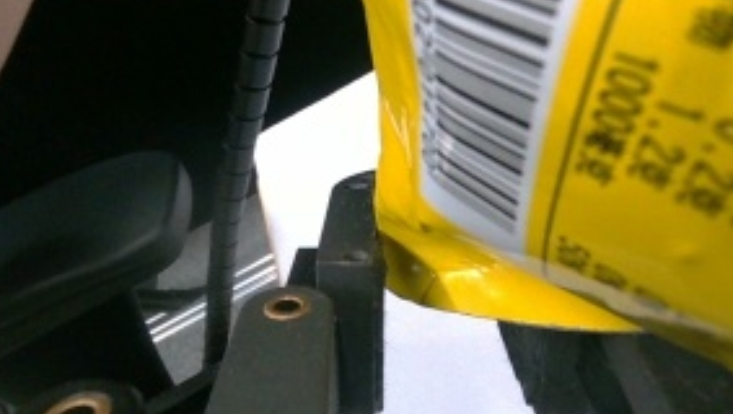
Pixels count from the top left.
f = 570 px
From the camera, how far is the spot at pixel x=120, y=342?

Around 313 mm

Work out how far the spot at pixel x=550, y=304 is from the spot at pixel x=358, y=348.

Around 29 mm

What's the depth to the spot at pixel x=293, y=376?

Around 64 mm

Is the camera more than 620 mm away from the spot at pixel x=278, y=226? (yes/no)

No

What's the camera depth reading for the spot at pixel x=358, y=348?

Around 86 mm

How far is the spot at pixel x=622, y=159 from the spot at pixel x=120, y=342?

Around 310 mm

The spot at pixel x=550, y=304 vs the spot at pixel x=195, y=316: is the first one farther from the camera? (yes/no)

No

Could you estimate how far the spot at pixel x=622, y=159 is from the camera?

Around 59 mm

